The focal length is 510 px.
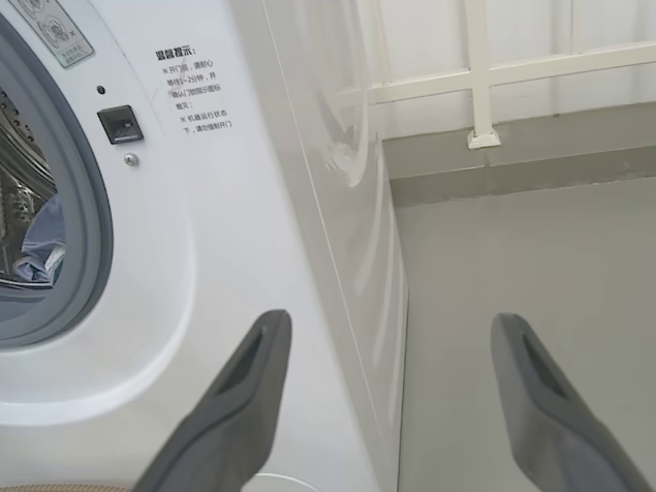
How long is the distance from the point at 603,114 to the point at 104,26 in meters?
1.050

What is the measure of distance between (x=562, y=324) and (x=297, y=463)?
43.7 cm

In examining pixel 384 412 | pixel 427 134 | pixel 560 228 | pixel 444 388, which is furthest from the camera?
pixel 427 134

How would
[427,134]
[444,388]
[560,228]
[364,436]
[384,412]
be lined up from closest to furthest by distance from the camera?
[364,436] < [384,412] < [444,388] < [560,228] < [427,134]

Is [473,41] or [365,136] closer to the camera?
[365,136]

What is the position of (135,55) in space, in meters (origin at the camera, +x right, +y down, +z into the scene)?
(-0.097, -0.096, 0.262)

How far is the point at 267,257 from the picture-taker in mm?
318

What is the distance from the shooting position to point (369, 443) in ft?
1.371

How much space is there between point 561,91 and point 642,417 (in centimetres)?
73.8

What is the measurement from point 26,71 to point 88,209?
0.089 m

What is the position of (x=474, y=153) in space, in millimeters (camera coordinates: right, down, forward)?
(295, -185, 987)

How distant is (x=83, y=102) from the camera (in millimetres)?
300

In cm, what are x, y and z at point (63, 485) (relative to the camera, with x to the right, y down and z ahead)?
(-24.9, 22.7, 49.4)

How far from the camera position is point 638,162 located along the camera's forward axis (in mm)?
920

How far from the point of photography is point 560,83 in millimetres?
1020

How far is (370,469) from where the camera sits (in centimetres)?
42.4

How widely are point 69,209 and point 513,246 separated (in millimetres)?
720

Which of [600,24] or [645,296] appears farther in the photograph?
[600,24]

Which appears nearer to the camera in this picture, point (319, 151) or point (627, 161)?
point (319, 151)

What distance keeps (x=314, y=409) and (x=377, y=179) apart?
0.293m

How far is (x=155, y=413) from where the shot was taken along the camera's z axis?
42.2cm

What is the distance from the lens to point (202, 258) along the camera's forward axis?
12.85 inches

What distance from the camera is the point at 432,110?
1.027m
